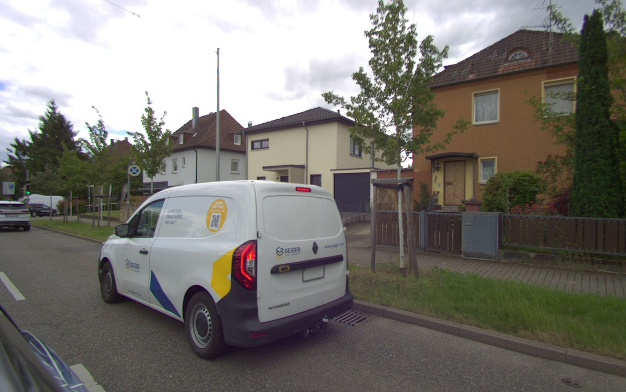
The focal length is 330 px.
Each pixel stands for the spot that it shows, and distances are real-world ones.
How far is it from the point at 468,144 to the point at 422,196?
316 centimetres

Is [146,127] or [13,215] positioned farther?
[13,215]

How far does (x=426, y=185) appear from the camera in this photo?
51.3 feet

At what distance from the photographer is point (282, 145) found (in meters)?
24.2

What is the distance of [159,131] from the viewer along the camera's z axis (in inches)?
525

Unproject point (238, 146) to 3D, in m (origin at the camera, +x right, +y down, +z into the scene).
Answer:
(-7.55, -5.08, 35.18)

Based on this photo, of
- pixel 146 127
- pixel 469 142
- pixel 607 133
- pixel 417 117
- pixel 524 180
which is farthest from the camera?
pixel 469 142

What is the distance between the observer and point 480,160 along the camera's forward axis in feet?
49.7

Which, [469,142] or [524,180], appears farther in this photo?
[469,142]

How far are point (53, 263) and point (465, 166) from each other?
1614cm

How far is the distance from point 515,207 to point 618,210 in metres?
2.04

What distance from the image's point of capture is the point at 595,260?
20.8ft

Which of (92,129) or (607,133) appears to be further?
(92,129)

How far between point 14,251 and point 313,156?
16159 millimetres

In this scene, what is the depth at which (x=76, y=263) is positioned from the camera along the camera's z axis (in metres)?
8.35

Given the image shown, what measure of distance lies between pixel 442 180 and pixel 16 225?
870 inches

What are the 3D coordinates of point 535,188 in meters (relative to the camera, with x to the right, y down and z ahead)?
(6.50, -0.19, 9.29)

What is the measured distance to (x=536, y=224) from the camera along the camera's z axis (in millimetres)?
6989

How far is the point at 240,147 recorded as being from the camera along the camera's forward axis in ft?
116

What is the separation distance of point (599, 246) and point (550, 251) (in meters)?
0.90

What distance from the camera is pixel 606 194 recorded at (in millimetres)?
6569

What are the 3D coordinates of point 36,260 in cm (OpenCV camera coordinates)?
(-739, 172, 884)

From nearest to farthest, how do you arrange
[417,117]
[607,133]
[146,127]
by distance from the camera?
[417,117]
[607,133]
[146,127]
